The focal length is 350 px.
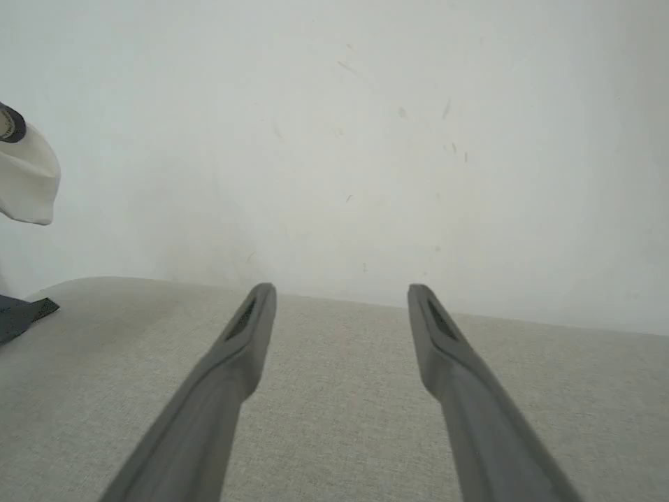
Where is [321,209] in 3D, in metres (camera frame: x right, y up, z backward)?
(-0.023, 0.071, -0.601)

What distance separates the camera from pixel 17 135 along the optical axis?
33.6cm

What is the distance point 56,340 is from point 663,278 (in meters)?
0.85

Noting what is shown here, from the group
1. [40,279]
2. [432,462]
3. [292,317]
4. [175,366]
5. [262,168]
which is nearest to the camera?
[432,462]

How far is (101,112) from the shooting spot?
25.01 inches

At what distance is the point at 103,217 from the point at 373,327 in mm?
641

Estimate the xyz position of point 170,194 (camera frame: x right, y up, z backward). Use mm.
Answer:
(-316, 109, -670)

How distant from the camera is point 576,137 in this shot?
1.502ft

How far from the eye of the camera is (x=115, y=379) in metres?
0.34

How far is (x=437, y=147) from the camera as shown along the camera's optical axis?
20.12 inches

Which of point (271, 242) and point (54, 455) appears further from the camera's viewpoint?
point (271, 242)

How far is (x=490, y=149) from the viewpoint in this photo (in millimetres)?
493

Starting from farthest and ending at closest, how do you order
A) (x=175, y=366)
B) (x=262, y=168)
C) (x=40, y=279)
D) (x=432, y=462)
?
(x=40, y=279)
(x=262, y=168)
(x=175, y=366)
(x=432, y=462)

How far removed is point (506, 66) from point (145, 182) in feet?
2.12

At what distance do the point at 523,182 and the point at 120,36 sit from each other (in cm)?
69.2

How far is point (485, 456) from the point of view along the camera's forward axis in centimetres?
5.9

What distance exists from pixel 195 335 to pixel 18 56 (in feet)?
2.22

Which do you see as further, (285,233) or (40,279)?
(40,279)

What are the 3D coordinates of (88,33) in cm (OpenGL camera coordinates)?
(-42.3, 37.4, -58.2)

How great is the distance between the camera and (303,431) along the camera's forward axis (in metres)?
0.28

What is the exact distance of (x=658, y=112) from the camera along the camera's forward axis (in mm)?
421

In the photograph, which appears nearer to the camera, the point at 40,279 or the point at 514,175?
the point at 514,175

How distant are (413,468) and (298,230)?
445mm
